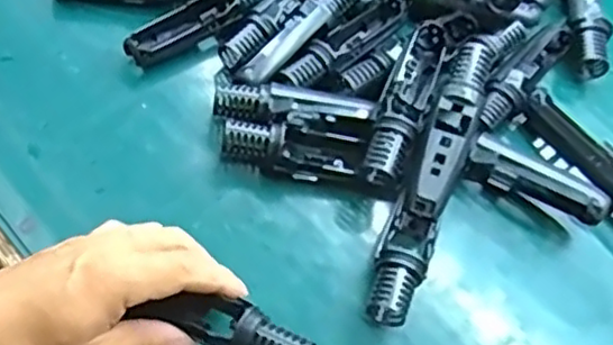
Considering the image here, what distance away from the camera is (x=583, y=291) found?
0.48 m

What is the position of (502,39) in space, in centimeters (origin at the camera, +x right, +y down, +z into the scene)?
(13.8, -9.5, 54.3)

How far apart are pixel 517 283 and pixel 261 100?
7.87 inches

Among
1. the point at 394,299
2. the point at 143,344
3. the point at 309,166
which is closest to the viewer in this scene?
the point at 143,344

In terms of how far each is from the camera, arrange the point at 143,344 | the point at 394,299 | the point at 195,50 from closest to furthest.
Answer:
the point at 143,344
the point at 394,299
the point at 195,50

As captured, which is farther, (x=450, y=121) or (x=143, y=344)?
(x=450, y=121)

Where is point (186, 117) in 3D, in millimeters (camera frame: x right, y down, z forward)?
(-85, -39, 498)

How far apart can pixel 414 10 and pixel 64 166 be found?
283 millimetres

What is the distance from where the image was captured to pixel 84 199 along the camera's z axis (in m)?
0.44

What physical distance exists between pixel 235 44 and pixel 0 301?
0.807 ft

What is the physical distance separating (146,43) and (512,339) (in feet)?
1.03

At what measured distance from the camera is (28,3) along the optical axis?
0.52 metres

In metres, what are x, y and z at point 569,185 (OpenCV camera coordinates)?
(0.162, 0.009, 0.476)

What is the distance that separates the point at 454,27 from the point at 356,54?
3.28 inches

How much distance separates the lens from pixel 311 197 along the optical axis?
488 millimetres

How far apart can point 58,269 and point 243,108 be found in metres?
0.18

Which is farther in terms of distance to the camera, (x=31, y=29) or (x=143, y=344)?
(x=31, y=29)

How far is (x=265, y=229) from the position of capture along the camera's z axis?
460 mm

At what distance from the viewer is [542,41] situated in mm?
550

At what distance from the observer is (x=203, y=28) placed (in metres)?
0.51

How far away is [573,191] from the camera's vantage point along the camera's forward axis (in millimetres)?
475

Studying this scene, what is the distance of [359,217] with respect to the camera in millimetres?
531
